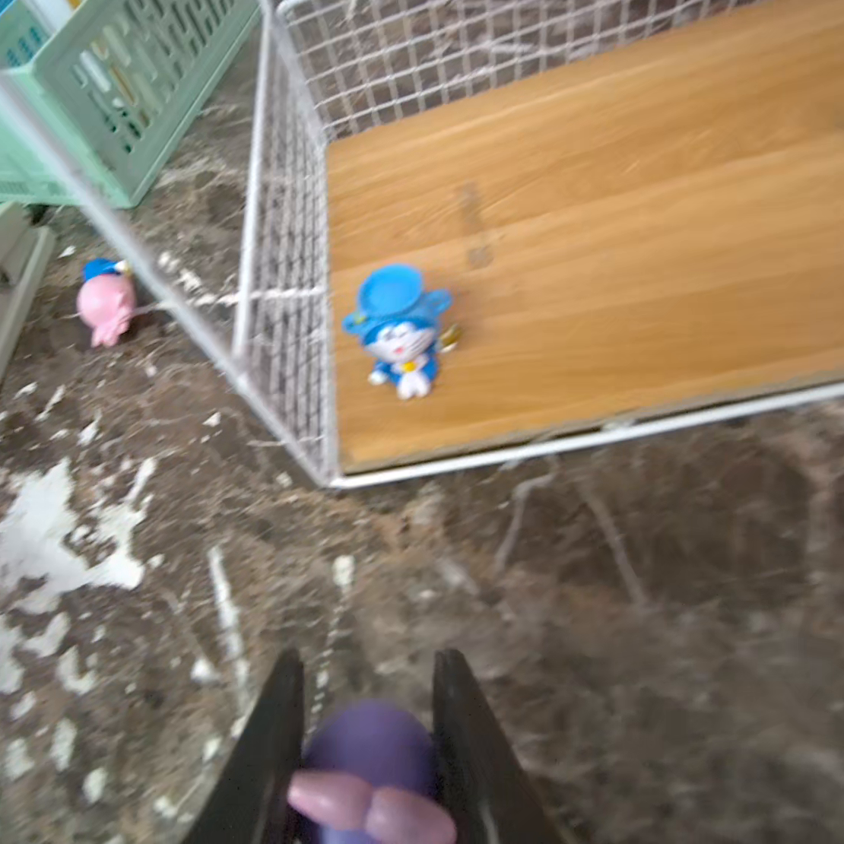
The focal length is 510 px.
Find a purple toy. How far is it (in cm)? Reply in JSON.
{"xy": [364, 794], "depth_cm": 7.4}
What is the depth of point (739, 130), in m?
0.218
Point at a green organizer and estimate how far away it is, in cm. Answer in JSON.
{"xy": [121, 78], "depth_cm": 32.2}
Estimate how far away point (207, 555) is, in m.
0.210
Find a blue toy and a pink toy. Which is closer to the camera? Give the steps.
Blue toy: pixel (395, 319), depth ≈ 17.0 cm
Pink toy: pixel (106, 294), depth ≈ 26.9 cm
Compare the depths: 17.0 < 26.9
Answer: blue toy
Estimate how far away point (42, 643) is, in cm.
21.2
